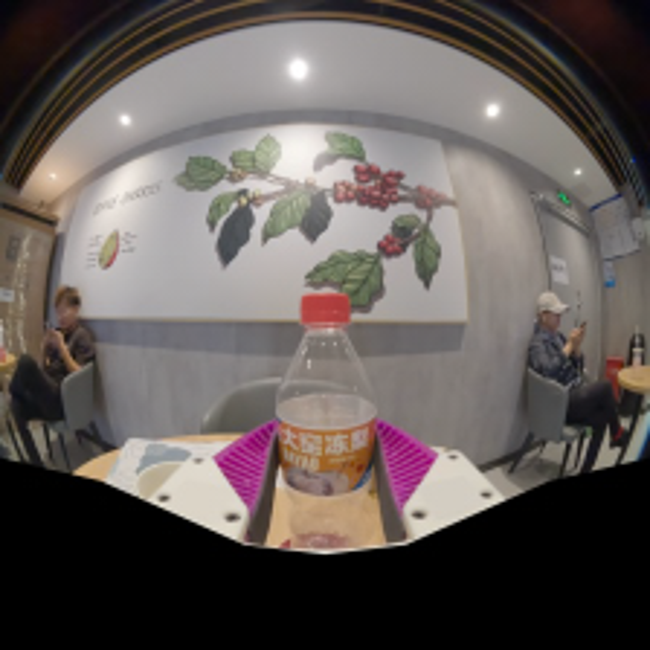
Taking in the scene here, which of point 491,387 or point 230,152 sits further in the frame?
point 491,387

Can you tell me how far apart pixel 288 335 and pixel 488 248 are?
128.9 cm

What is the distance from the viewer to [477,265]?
126.4cm

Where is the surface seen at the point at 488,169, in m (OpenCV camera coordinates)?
(1.189, -1.117, 1.278)

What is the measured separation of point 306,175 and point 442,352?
119.2 cm

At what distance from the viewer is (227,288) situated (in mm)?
1171

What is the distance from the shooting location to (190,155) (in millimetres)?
1167

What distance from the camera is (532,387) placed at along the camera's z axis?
1046 mm

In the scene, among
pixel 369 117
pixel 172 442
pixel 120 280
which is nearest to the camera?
pixel 172 442

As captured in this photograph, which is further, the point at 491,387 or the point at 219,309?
the point at 491,387

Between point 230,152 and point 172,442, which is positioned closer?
point 172,442

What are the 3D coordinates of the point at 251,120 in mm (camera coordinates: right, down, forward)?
(-488, -1336, 1201)

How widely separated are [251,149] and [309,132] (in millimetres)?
363

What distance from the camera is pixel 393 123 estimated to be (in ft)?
4.08

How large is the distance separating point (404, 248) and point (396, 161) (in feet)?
1.85

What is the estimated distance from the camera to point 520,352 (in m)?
1.28

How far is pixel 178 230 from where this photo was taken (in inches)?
45.71

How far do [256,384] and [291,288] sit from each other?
1.537 ft

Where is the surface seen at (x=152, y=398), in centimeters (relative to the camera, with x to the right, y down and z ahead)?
(-101.8, 44.4, 118.8)

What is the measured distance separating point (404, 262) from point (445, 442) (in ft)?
3.44

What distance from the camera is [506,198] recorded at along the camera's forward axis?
1.28 meters

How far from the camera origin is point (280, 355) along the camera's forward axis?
3.986ft

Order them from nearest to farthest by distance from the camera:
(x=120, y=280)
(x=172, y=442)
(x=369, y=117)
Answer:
(x=172, y=442) → (x=120, y=280) → (x=369, y=117)
